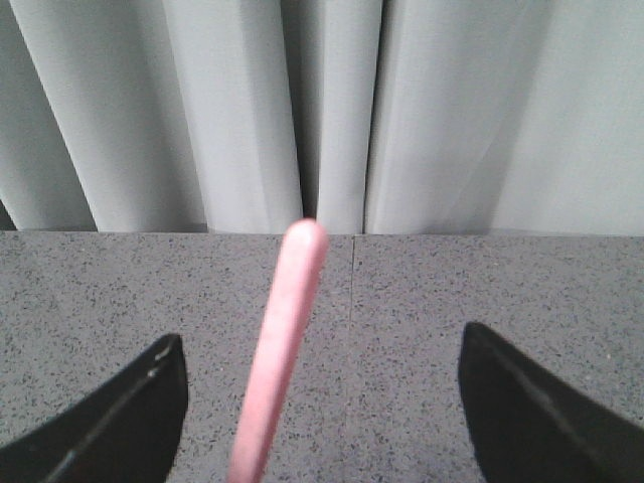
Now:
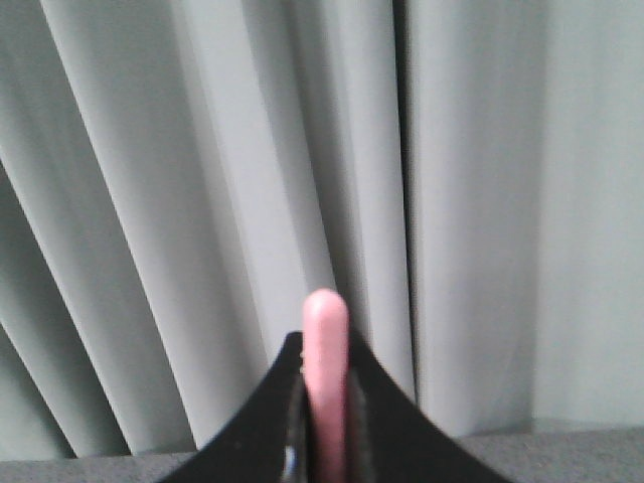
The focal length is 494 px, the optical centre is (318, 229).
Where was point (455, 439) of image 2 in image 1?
[405, 236]
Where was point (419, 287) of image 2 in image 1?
[392, 29]
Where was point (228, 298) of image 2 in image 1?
[134, 34]
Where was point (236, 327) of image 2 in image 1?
[147, 80]
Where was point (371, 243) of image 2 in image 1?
out of view
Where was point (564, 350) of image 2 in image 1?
[548, 144]
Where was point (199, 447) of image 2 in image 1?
[102, 228]
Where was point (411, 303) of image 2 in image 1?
[377, 57]
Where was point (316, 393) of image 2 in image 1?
moved
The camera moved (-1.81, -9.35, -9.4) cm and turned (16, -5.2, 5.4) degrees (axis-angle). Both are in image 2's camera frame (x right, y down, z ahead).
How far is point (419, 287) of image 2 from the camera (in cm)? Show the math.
In image 1: (392, 29)
Lens distortion: small
With the camera's turn undone = (392, 29) rotated by (-16, 5.2, -5.4) degrees = (420, 167)
Parallax in y = 167 − 287 = -120 px
Pixels from centre = 167 − 229 = -62 px
Depth = (focal length × move down − pixels from centre × move ahead) / parallax = (494 × (-9.35) − (-62) × (-9.4)) / (-120) = (-4618.9 − 582.8) / (-120) = -5201.7 / (-120) = 43.3 cm
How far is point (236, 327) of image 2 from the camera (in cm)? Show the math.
In image 1: (147, 80)
Lens distortion: small
With the camera's turn undone = (147, 80) rotated by (-16, 5.2, -5.4) degrees = (195, 238)
Parallax in y = 238 − 327 = -89 px
Pixels from centre = 238 − 229 = 9 px
Depth = (focal length × move down − pixels from centre × move ahead) / parallax = (494 × (-9.35) − 9 × (-9.4)) / (-89) = (-4618.9 − (-84.6)) / (-89) = -4534.3 / (-89) = 50.9 cm
